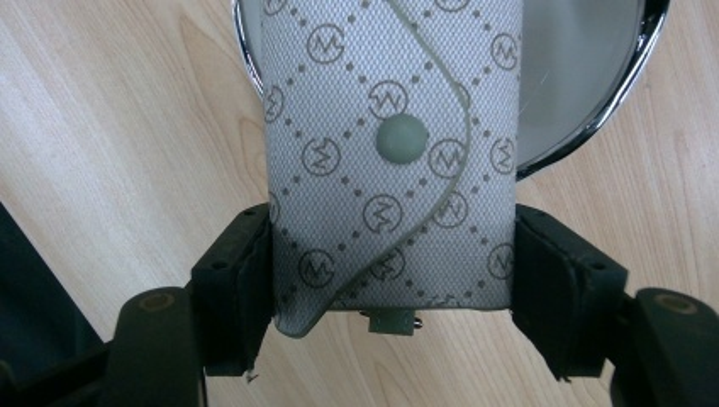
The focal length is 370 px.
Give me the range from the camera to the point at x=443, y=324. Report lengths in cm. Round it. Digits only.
23
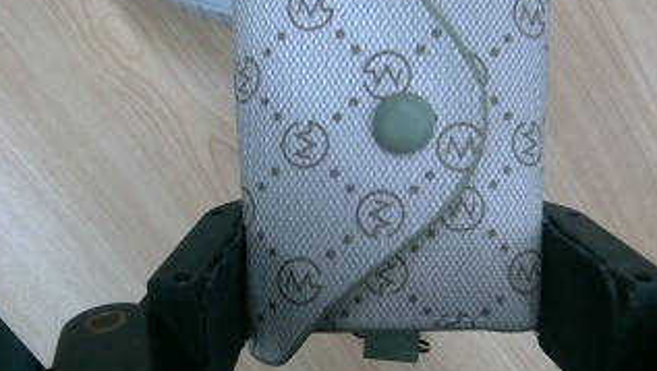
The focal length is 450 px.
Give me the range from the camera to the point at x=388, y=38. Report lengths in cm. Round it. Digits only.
8
